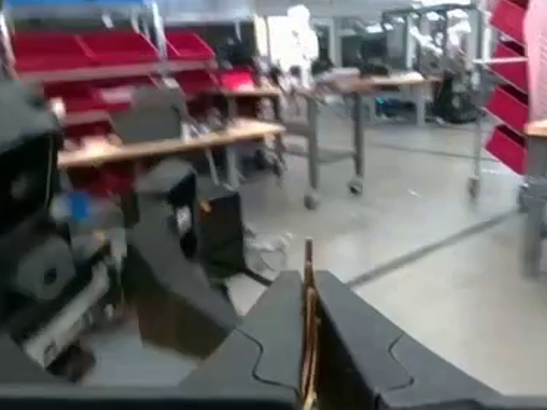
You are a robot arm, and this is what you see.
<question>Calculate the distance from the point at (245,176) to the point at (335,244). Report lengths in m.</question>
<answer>Roughly 2.116 meters.</answer>
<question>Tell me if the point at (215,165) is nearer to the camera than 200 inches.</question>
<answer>Yes.</answer>
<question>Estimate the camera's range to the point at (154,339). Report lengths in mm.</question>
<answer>Roughly 205 millimeters.</answer>
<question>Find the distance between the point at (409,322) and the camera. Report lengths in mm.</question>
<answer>Roughly 2315 millimeters.</answer>
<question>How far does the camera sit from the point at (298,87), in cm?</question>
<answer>Roughly 396.4 centimeters.</answer>
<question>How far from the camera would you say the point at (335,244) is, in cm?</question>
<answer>Roughly 331.9 centimeters.</answer>
